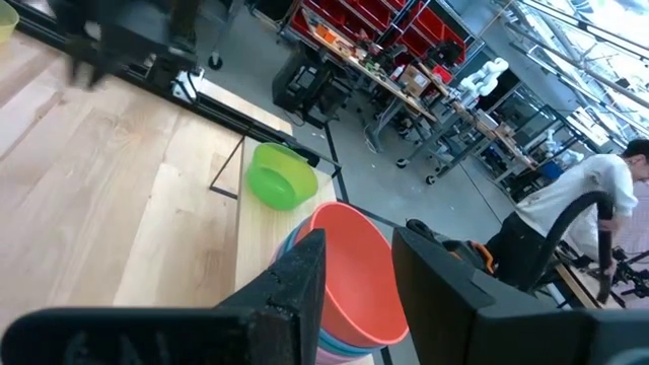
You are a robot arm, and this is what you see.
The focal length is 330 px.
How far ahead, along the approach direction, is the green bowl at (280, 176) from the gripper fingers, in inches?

approximately 15.5 in

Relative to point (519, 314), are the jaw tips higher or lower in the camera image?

higher

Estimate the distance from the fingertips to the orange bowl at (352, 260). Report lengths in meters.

approximately 0.264 m

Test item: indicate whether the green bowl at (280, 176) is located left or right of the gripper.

left

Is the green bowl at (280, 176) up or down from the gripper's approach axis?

down

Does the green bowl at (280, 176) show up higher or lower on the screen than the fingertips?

higher

